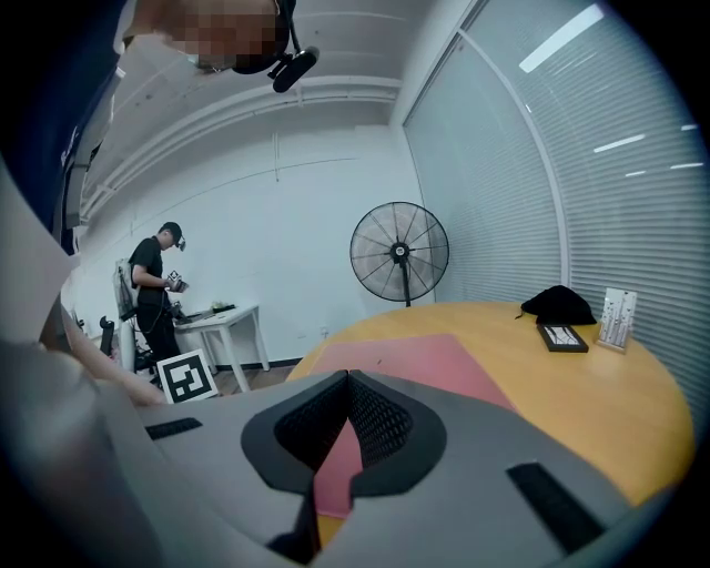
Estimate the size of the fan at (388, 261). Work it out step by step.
True size ≈ 74.6 cm
Edges: (364, 286), (434, 216)
Size in pixels = √((434 − 364)² + (286 − 216)²) = 99 px
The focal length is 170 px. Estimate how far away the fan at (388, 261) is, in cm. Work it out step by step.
Distance = focal length × true size / size in pixels = 170 × 74.6 / 99 = 128.1 cm
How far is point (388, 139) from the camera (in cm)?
147.0
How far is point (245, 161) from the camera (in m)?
1.37
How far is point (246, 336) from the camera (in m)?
1.59
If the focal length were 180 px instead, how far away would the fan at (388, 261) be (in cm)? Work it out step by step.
Distance = focal length × true size / size in pixels = 180 × 74.6 / 99 = 135.6 cm
